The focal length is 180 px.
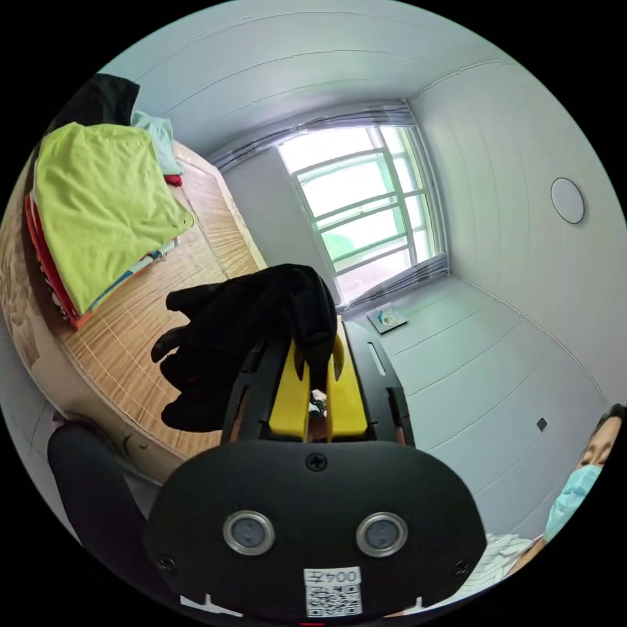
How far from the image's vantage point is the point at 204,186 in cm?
116.3

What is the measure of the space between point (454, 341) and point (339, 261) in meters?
2.880

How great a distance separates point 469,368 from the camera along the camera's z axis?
87.66 inches

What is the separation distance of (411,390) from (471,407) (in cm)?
93.9

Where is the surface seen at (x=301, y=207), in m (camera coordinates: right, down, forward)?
(-0.266, -2.149, 3.162)

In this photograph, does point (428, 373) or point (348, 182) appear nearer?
point (428, 373)

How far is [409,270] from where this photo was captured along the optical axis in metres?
4.293

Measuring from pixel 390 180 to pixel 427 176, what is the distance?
1117 mm

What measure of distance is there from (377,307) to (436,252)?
7.943 ft

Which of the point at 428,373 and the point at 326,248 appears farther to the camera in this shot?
the point at 326,248

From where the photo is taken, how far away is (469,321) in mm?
2938

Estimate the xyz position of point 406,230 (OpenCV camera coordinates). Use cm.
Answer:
(227.5, -220.1, 395.9)

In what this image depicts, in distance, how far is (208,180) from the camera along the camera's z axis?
1.270 metres

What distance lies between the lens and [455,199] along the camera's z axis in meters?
3.033

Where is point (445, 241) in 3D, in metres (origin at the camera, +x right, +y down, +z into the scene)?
(3.604, -2.144, 4.099)

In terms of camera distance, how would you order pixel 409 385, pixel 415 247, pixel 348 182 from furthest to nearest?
pixel 415 247
pixel 348 182
pixel 409 385

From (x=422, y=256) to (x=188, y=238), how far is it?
525.3 cm

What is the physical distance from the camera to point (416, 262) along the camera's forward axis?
4.360m

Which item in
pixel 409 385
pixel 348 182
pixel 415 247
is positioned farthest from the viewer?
pixel 415 247

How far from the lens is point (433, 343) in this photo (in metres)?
2.925

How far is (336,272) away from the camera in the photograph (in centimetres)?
402.3

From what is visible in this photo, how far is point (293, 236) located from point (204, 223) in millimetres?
2566

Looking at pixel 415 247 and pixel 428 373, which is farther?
pixel 415 247
